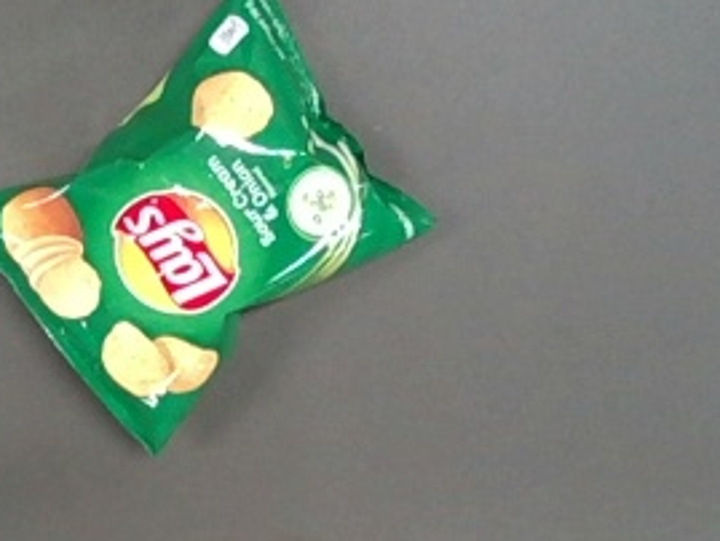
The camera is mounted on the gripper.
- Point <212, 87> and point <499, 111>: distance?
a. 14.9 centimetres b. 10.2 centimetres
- a. 14.9 centimetres
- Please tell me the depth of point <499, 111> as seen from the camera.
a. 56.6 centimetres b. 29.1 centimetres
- a. 56.6 centimetres
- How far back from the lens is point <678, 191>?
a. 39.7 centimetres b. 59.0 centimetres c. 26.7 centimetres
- b. 59.0 centimetres
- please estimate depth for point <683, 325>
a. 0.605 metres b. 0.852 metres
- a. 0.605 metres
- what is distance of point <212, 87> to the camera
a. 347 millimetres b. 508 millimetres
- b. 508 millimetres
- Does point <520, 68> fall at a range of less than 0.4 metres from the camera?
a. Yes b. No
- b. No
